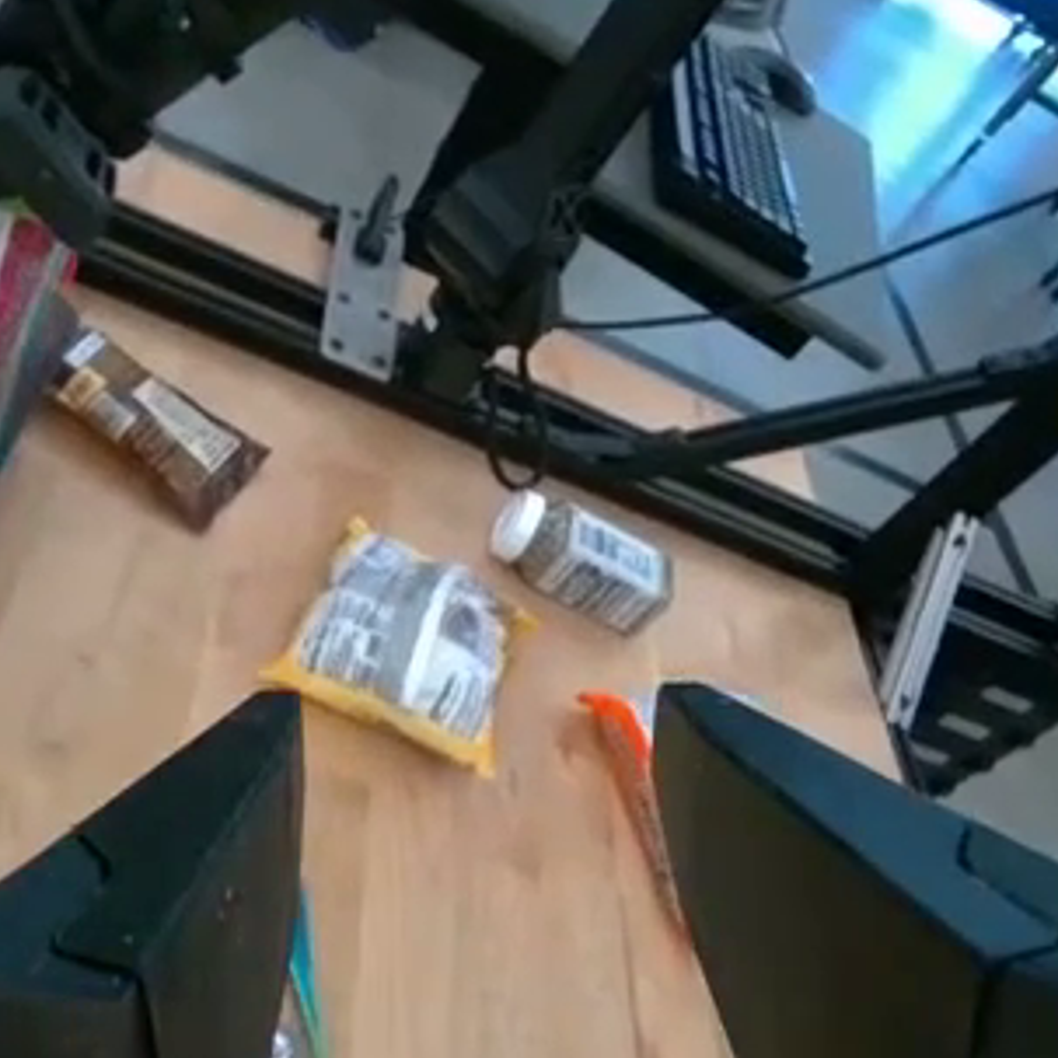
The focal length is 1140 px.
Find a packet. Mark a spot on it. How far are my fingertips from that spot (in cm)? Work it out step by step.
Where the fingertips would meet: pixel (470, 723), depth ≈ 11.0 cm
Packet: pixel (399, 654), depth ≈ 54.7 cm
Forward = object depth - fingertip depth = 54.7 - 11.0 = 43.7 cm
Right of the fingertips ≈ 0.7 cm
Down from the fingertips ≈ 4.3 cm
Straight-line distance = sqrt(forward^2 + right^2 + down^2) = sqrt(43.7^2 + 0.7^2 + 4.3^2) = 43.9 cm
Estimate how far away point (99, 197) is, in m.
0.375
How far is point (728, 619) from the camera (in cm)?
75.8
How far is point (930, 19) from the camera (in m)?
4.783
